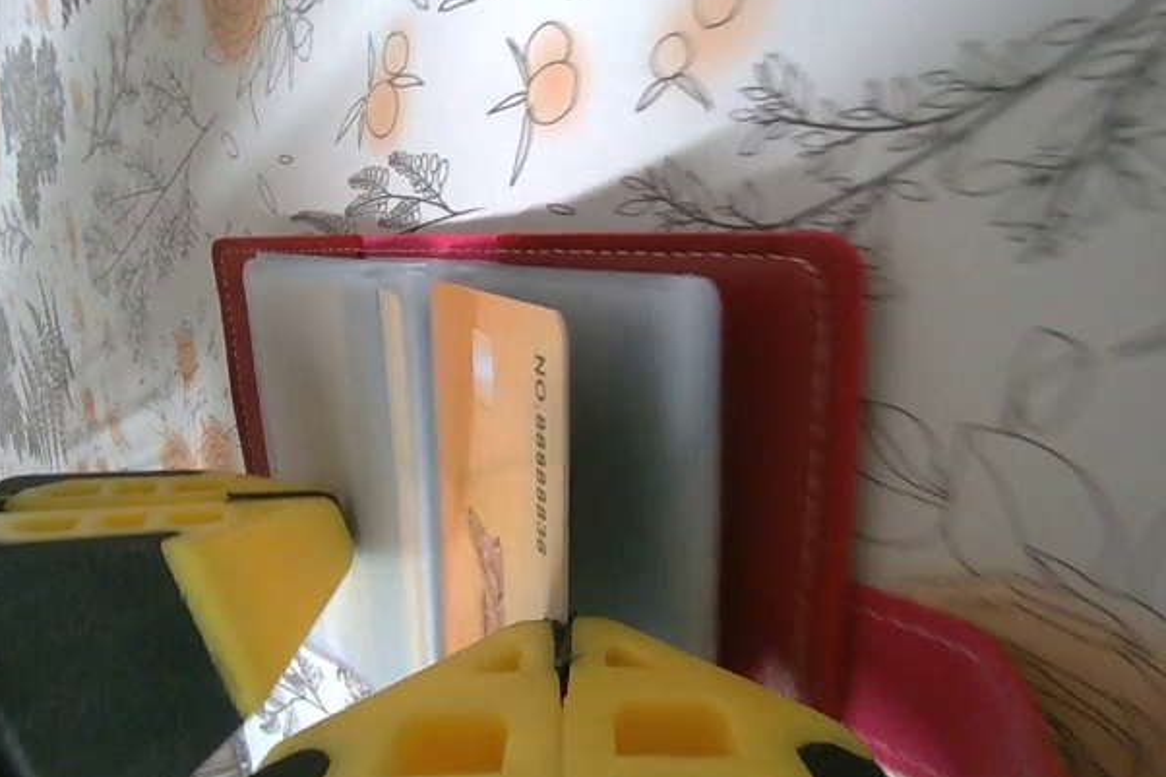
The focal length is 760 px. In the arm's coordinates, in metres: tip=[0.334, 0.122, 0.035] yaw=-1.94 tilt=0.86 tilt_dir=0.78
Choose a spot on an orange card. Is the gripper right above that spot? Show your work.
Orange card: at (498, 467)
Going straight down, the gripper lands at: (641, 620)
Error right in the image ≈ -0.016 m
Error up in the image ≈ 0.020 m
Image right, in the arm's axes = (cos(yaw), sin(yaw)) = (cos(-1.94), sin(-1.94)) = (-0.361, -0.933)
Image up, in the arm's axes = (-sin(yaw), cos(yaw)) = (0.933, -0.361)
Move = error right × image right + error up × image up = -0.016 × (-0.361, -0.933) + 0.020 × (0.933, -0.361) = (0.024, 0.008) m
Target = tip + move = (0.334, 0.122) + (0.024, 0.008) = (0.358, 0.130) m
Distance to move = √(0.024² + 0.008²) = 0.025 m
Lined up (within 0.02 m)? 0.025 ≥ 0.02, so no
